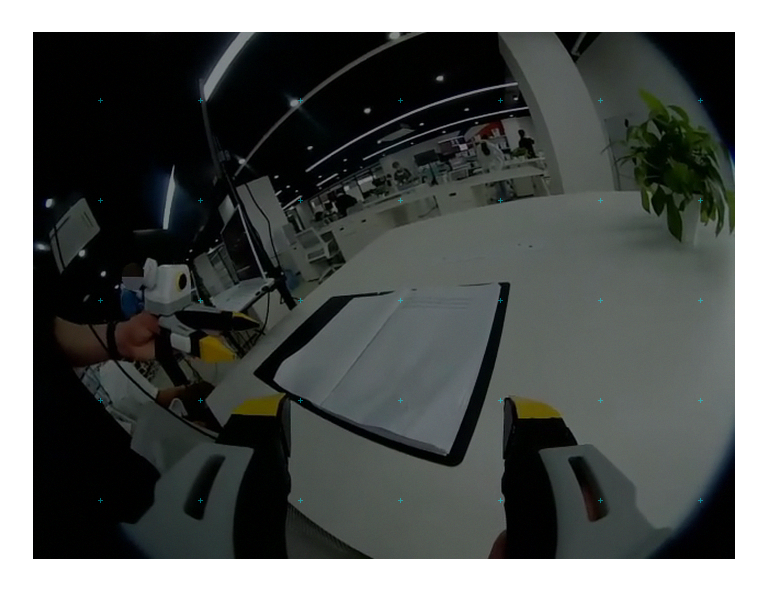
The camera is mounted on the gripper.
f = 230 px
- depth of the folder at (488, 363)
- 0.257 metres
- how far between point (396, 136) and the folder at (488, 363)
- 6.590 metres
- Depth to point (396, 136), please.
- 5.108 metres
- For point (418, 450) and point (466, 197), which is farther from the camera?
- point (466, 197)
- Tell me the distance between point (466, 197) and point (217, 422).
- 2.485 metres
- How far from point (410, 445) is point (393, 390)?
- 0.078 metres
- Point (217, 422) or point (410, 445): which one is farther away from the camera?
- point (217, 422)
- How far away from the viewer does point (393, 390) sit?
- 0.270 metres
